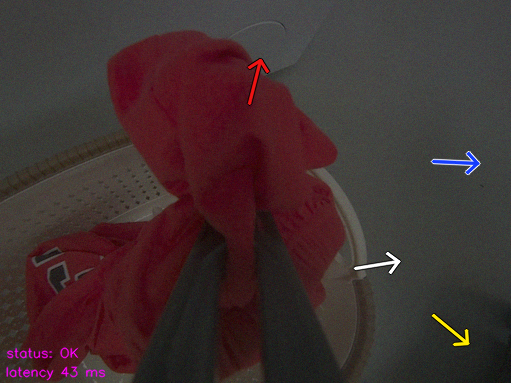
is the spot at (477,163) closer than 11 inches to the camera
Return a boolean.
false

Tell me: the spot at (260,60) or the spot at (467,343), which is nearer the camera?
the spot at (260,60)

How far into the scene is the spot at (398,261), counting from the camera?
15.0 inches

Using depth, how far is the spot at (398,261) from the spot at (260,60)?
13.0 inches

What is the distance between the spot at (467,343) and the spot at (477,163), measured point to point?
11.0 inches

